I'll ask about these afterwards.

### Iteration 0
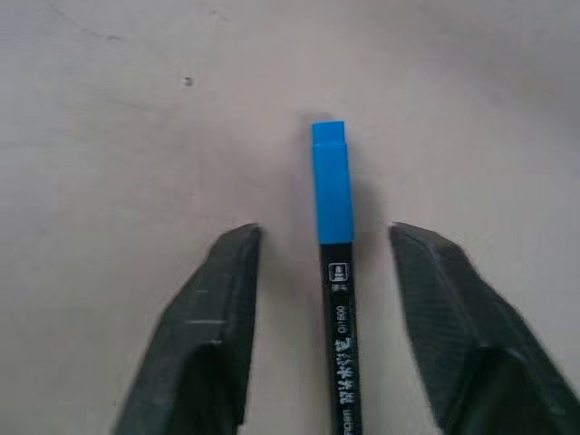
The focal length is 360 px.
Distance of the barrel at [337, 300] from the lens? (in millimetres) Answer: 103 mm.
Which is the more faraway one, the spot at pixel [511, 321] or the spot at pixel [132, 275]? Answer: The spot at pixel [132, 275].

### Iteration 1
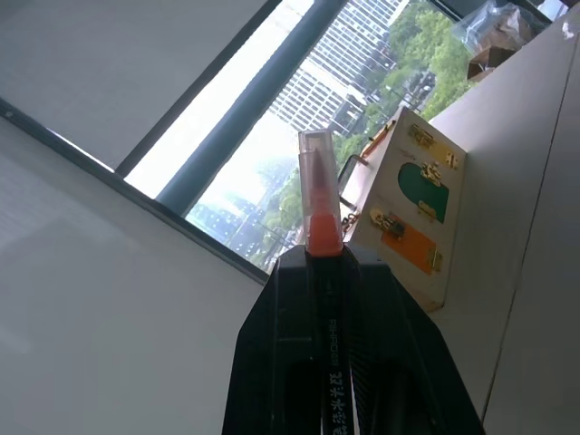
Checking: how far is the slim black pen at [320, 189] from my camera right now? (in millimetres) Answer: 95 mm.
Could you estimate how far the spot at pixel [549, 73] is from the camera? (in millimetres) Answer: 445 mm.
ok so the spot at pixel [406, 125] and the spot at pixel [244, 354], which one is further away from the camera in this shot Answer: The spot at pixel [406, 125].
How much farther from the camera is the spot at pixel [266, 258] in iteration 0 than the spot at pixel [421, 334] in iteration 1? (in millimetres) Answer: 36 mm.
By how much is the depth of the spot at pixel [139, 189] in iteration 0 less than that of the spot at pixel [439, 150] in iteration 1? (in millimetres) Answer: 387 mm.
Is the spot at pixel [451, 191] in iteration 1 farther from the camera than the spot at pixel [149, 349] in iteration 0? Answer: Yes.
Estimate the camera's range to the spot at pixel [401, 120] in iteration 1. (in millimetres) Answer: 486 mm.
